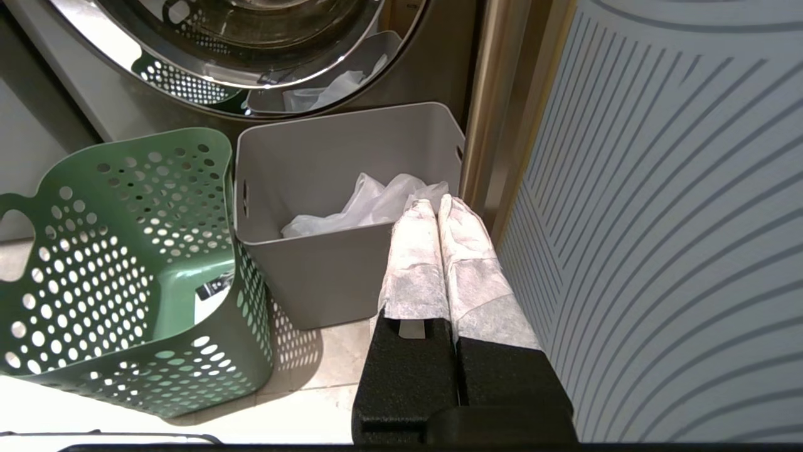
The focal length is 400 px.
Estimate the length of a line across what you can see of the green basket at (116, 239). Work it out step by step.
Physical span ≈ 42.5 cm
Edge pixels: (98, 145), (150, 413)
Apparent span = sqrt((150 - 98)^2 + (413 - 145)^2) = 273 px
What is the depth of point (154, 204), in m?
0.737
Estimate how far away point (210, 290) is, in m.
0.817
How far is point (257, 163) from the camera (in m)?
0.716
